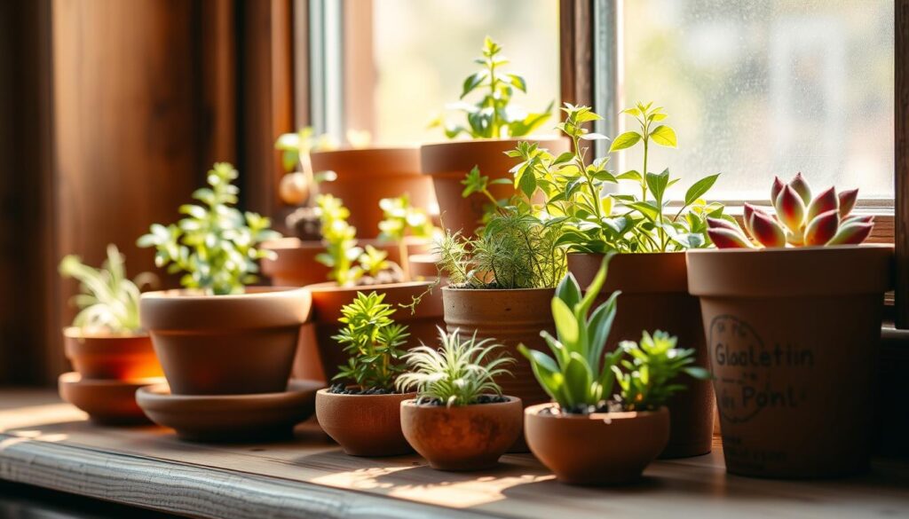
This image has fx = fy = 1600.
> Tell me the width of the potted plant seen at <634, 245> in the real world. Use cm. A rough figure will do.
11 cm
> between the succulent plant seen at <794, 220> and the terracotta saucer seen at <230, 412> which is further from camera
the terracotta saucer
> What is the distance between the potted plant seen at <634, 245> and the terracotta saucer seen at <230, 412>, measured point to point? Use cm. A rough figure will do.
31 cm
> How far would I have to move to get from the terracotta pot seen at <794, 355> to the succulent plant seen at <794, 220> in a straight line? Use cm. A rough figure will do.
8 cm
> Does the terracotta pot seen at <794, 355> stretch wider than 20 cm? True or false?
false
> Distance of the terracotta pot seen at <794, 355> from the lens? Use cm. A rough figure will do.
95 cm
